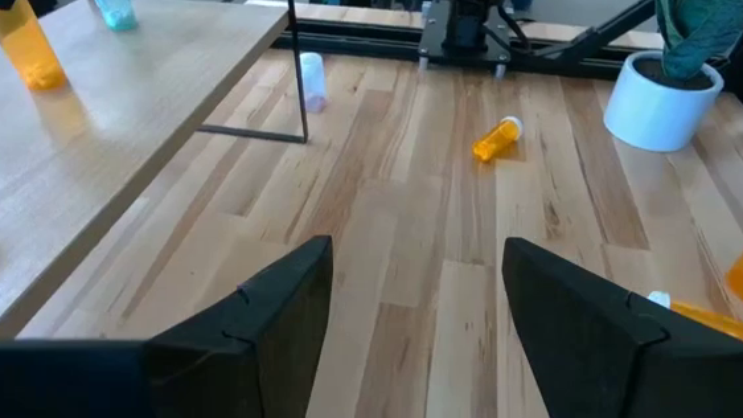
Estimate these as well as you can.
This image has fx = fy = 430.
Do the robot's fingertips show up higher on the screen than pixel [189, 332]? yes
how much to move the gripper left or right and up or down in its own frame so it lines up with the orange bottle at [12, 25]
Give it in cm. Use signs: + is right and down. [-23.5, -5.8]
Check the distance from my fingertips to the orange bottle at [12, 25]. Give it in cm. 29.7
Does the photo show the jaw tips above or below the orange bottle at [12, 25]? below
